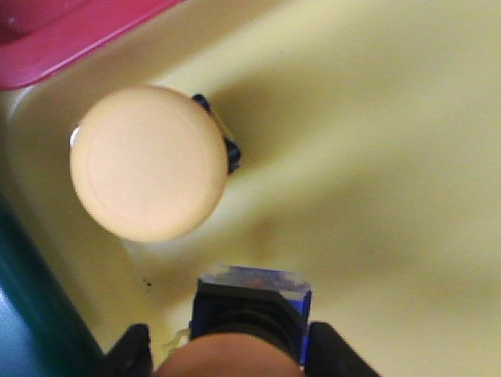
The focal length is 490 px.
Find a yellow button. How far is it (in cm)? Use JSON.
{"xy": [149, 160], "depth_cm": 12.4}
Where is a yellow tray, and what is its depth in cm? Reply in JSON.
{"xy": [388, 124], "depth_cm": 19.7}
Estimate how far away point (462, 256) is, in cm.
20.4
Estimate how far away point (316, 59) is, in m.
0.194
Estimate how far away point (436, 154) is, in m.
0.199
